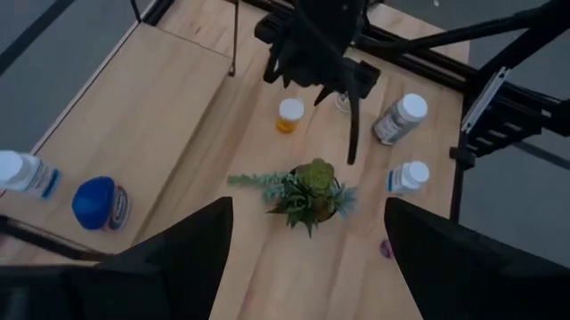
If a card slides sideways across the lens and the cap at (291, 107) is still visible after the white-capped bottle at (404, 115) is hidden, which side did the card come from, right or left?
Right

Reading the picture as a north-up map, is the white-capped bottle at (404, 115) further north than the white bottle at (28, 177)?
Yes

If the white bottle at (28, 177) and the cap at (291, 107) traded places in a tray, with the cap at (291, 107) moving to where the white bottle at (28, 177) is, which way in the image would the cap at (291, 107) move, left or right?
Left

